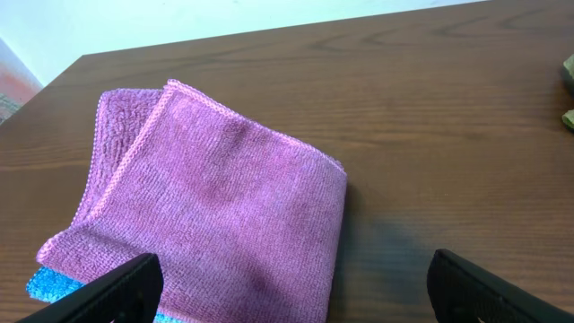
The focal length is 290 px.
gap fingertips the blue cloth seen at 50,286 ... 16.3 centimetres
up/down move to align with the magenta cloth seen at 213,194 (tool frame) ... down: 2.1 centimetres
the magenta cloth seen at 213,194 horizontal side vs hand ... left
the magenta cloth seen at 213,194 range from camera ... 17.3 centimetres
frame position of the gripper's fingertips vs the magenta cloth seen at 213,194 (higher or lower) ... lower
